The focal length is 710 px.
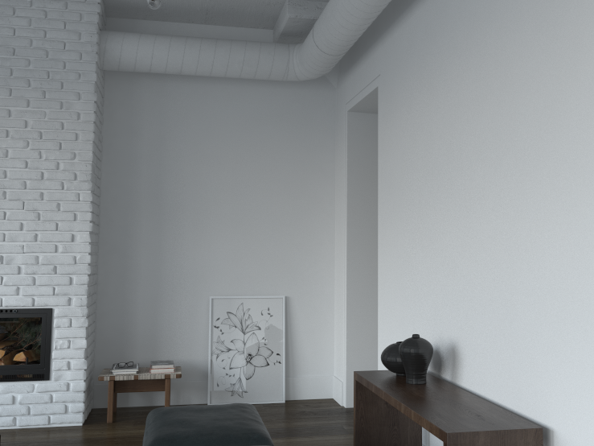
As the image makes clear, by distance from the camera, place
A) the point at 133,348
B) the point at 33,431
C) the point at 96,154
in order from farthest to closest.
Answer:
the point at 133,348
the point at 96,154
the point at 33,431

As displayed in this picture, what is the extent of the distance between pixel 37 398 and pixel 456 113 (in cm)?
365

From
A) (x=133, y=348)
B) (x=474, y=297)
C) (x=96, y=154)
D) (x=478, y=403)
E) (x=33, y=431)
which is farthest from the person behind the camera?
(x=133, y=348)

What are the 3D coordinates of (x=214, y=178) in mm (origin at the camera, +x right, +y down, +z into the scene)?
(-707, -385, 6155)

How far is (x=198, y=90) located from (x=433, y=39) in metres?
2.78

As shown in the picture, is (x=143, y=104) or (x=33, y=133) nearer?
(x=33, y=133)

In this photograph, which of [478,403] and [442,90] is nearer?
[478,403]

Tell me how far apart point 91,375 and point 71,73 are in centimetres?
232

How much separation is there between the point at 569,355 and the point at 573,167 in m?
0.67

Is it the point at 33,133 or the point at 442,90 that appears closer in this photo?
the point at 442,90

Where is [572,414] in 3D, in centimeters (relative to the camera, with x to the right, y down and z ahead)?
(97, 67, 249)

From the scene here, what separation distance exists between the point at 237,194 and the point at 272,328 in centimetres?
118

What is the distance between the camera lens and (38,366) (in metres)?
5.31

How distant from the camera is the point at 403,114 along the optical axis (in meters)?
4.42

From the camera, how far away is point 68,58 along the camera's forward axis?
5.42 meters

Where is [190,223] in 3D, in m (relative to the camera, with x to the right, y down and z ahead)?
(-0.89, 0.00, 6.11)

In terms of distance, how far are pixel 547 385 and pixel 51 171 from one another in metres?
3.99

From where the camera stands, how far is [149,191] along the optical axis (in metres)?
6.06

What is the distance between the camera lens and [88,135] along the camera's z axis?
5.42 m

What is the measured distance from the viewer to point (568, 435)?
2521 mm

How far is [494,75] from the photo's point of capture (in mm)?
3128

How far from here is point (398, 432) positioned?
3.88 meters

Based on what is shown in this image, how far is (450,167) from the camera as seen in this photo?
3.65 metres
